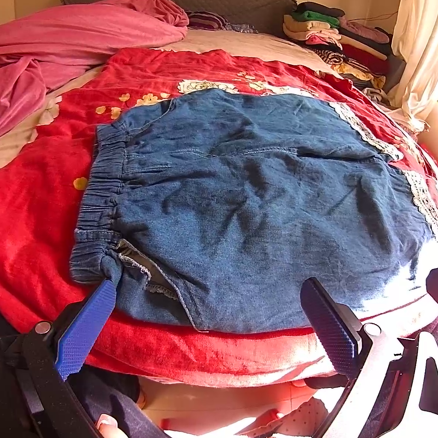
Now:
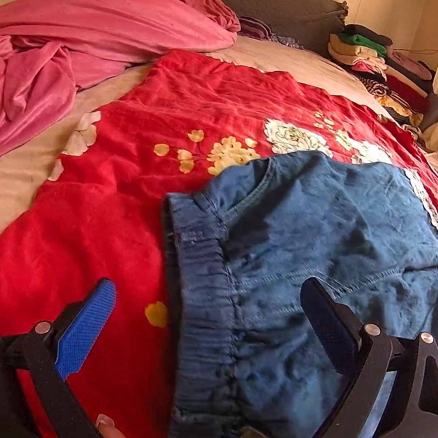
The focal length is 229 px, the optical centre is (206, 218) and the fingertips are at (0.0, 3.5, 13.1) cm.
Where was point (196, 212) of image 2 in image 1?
[111, 129]
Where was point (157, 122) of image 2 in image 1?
[98, 94]
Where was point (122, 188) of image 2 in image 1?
[75, 136]
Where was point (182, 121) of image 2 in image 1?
[115, 90]
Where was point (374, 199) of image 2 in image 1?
[279, 117]
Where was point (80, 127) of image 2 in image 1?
[48, 107]
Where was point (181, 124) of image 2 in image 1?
[115, 92]
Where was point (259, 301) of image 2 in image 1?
[140, 161]
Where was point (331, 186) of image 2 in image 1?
[219, 105]
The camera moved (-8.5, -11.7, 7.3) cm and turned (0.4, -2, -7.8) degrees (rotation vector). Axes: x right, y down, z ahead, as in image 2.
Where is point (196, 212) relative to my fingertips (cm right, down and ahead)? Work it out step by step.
Match in image 1: (111, 129)
Lens distortion: too large to triangulate
Depth by eye ≈ 18.4 cm
Right of the camera = (x - centre x) · depth / focal length = (196 - 206) · 18.4 / 229 = -0.8 cm
Down from the camera = (y - centre y) · depth / focal length = (212 - 218) · 18.4 / 229 = -0.5 cm
From the fingertips = (right, down, depth) - fingertips = (-0.8, -0.5, 18.4) - (0.0, 3.5, 13.1) = (-0.8, -4.0, 5.3) cm
Would closing now pinch that exact spot? no
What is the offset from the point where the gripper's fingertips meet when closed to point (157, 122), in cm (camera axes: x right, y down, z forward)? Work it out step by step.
Match in image 1: (98, 94)
Lens distortion: too large to triangulate
Depth by eye ≈ 25.5 cm
Right of the camera ≈ -6.0 cm
Down from the camera ≈ -11.6 cm
From the fingertips = (right, down, depth) - fingertips = (-6.0, -11.6, 25.5) - (0.0, 3.5, 13.1) = (-6.0, -15.1, 12.4) cm
Would closing now pinch that exact spot? no
